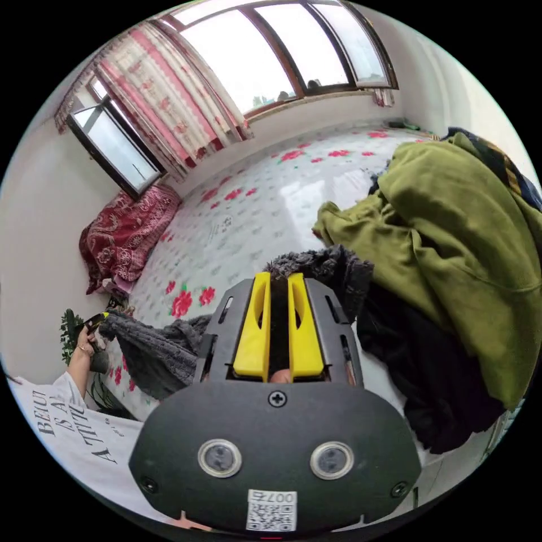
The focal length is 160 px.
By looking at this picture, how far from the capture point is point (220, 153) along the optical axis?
1.345 meters

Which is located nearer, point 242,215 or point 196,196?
point 242,215

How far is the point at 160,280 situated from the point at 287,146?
63.69 inches

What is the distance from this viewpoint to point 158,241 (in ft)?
4.371

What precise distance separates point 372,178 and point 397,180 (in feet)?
1.387

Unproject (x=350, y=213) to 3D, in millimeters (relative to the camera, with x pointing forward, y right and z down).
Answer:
(490, 275, -220)

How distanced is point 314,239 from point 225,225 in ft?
1.802

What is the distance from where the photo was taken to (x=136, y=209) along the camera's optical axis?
3.918 feet

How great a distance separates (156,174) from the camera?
4.735ft

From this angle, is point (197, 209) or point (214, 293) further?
point (197, 209)

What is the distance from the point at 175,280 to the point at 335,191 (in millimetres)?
947

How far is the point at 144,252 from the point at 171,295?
2.939ft

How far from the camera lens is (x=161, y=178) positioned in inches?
58.95

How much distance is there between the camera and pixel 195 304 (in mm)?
629

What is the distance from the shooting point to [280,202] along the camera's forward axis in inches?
29.39

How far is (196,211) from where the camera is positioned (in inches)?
49.10

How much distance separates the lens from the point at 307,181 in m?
0.765

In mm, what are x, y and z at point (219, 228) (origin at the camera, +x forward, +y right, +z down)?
(875, -306, -279)

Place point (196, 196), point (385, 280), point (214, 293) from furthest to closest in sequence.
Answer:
point (196, 196)
point (214, 293)
point (385, 280)

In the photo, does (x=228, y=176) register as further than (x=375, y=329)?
Yes

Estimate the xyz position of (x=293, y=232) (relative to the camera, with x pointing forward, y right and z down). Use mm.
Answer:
(601, 83, -171)

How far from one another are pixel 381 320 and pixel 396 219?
0.257 meters

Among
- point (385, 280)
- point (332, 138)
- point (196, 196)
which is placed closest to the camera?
point (385, 280)
